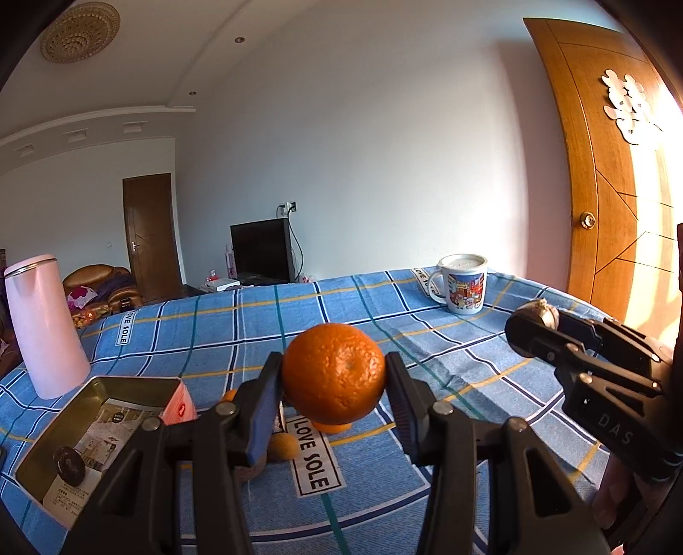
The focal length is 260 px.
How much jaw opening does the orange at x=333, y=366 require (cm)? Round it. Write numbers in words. four centimetres
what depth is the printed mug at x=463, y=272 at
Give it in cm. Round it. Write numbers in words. forty-two centimetres
